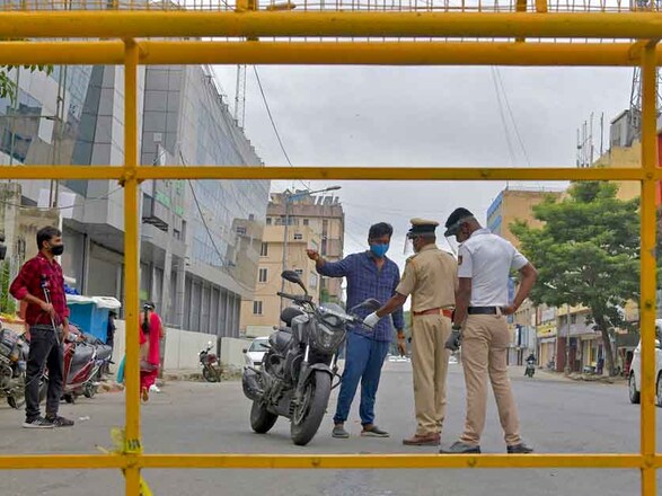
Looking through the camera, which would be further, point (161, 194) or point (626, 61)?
point (161, 194)

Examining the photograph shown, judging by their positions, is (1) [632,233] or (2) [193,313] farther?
(2) [193,313]

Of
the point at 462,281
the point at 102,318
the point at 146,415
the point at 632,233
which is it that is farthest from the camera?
the point at 632,233

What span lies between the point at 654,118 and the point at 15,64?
2.59 meters

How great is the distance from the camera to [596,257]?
145 ft

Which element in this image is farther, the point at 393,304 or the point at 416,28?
the point at 393,304

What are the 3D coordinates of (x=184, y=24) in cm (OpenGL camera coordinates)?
(-49, 75, -369)

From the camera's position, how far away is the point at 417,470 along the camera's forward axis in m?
7.35

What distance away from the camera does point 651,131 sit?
3.86 metres

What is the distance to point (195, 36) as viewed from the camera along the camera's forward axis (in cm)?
380

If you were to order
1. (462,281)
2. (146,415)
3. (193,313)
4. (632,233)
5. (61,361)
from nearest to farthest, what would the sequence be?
(462,281) < (61,361) < (146,415) < (632,233) < (193,313)

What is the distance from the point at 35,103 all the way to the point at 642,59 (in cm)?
3151

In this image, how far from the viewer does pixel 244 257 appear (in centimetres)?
7552

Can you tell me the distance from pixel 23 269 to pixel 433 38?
21.3 feet

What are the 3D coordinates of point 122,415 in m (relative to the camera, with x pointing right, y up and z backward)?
(-2.43, -1.95, -12.93)

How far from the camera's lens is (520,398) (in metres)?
19.0

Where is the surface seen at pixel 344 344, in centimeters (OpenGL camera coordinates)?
(12, -82, -931)

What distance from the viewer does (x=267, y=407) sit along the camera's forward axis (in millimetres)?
9524

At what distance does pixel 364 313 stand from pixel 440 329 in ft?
2.98

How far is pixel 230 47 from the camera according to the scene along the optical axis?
4200 millimetres

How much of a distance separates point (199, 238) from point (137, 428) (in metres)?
54.8

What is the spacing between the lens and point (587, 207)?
45.5 metres

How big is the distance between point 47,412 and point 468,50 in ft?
23.4
